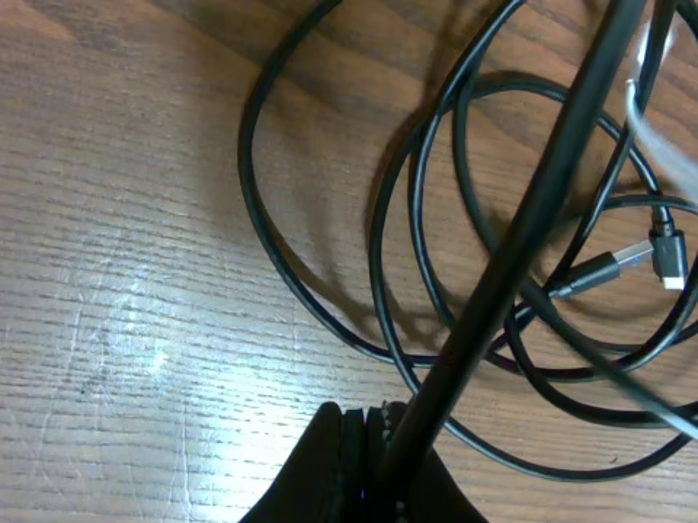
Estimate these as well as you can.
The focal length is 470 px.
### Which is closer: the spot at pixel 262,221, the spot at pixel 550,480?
spot at pixel 262,221

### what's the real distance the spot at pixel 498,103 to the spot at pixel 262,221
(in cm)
9.5

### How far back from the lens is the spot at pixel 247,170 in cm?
15.8

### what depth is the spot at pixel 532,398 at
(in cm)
21.0

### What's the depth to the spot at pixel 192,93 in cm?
15.0

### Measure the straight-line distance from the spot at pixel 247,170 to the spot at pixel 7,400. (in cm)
11.4

